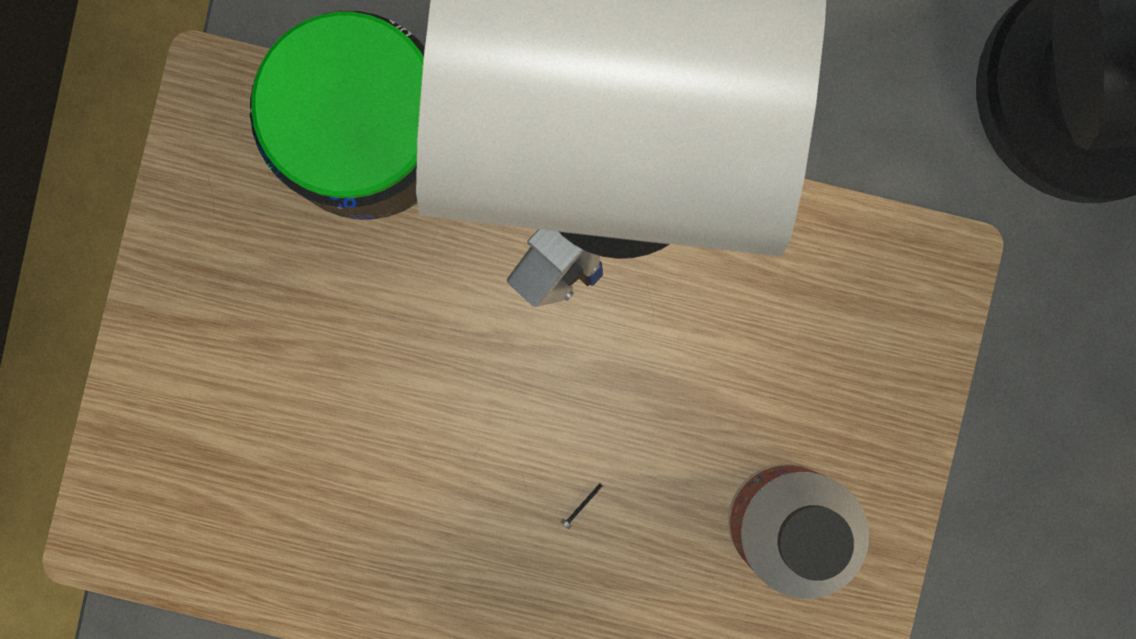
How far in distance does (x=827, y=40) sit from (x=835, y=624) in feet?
0.898

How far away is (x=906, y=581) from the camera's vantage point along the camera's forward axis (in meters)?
1.013

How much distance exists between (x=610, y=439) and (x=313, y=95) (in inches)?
8.72

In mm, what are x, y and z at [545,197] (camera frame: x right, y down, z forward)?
(-6, -35, 627)

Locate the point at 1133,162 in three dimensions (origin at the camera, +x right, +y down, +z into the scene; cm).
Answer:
(25.7, -7.1, 98.4)

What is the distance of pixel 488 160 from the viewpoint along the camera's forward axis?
618 millimetres

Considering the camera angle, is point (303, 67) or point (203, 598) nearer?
point (303, 67)

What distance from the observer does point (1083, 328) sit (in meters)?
1.017

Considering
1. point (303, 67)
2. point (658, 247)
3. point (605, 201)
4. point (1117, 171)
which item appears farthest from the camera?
point (1117, 171)

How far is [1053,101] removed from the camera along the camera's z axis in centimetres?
96.5

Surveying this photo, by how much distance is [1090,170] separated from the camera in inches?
38.72

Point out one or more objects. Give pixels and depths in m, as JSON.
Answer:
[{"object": "bottle", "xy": [798, 530], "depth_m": 0.882}, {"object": "bolt", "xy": [582, 506], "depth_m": 1.010}]

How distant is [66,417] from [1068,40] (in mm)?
1289

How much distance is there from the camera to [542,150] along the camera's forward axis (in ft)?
2.010

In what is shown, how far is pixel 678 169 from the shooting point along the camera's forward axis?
0.614 metres

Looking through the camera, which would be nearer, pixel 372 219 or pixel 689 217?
pixel 689 217

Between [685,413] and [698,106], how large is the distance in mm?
422

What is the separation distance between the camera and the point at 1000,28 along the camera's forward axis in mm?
988
